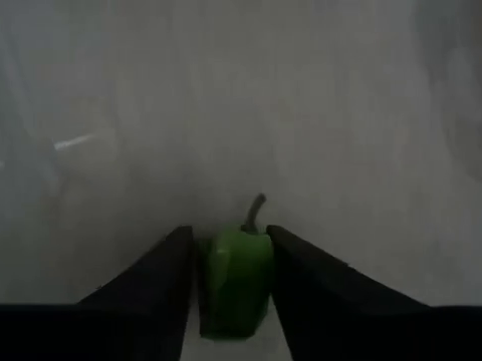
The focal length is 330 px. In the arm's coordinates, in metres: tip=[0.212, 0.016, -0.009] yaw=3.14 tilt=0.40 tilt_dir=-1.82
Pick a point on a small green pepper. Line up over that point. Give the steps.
Small green pepper: pixel (234, 276)
Where the gripper would land: (231, 237)
Offset right in the image ≈ -0.003 m
Offset up in the image ≈ -0.008 m
Image right, in the arm's axes = (cos(yaw), sin(yaw)) = (cos(3.14), sin(3.14)) = (-1.000, 0.002)
Image up, in the arm's axes = (-sin(yaw), cos(yaw)) = (-0.002, -1.000)
Move = offset right · image right + offset up · image up = -0.003 · (-1.000, 0.002) + (-0.008) · (-0.002, -1.000) = (0.003, 0.008) m
Goal = tip + move = (0.212, 0.016) + (0.003, 0.008) = (0.215, 0.024) m
Distance to move = √(0.003² + 0.008²) = 0.009 m
Lined up to begin with (within 0.02 m)? 0.009 < 0.02, so yes
